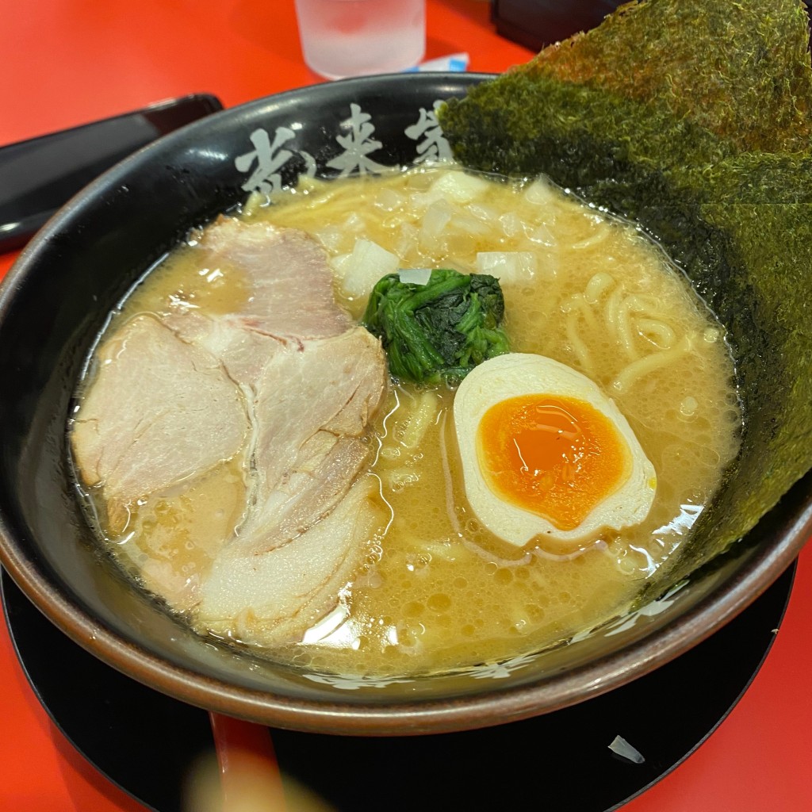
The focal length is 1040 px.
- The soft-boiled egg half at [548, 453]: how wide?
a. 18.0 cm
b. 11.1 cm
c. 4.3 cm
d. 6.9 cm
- c.
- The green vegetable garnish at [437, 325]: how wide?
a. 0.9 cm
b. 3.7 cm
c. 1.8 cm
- b.
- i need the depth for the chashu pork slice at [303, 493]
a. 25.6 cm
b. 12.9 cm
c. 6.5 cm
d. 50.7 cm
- a.
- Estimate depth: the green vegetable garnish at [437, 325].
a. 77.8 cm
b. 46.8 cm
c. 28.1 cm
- c.
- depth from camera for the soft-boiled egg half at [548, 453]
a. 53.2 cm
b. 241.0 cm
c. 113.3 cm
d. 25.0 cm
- d.
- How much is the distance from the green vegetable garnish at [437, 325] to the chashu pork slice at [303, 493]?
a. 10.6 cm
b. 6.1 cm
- b.
